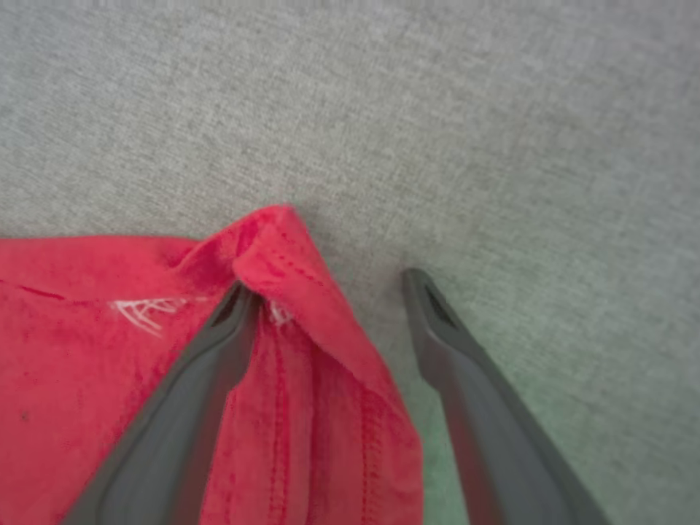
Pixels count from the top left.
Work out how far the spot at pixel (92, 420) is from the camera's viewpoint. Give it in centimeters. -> 9.9cm or so.
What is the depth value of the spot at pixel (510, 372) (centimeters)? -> Somewhere near 9.5cm.
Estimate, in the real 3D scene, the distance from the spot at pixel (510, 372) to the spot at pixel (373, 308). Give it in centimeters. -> Looks like 3.9cm.
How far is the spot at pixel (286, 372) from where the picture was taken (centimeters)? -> Roughly 9.6cm.
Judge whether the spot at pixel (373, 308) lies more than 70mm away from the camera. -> Yes.
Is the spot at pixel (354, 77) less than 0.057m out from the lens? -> No.
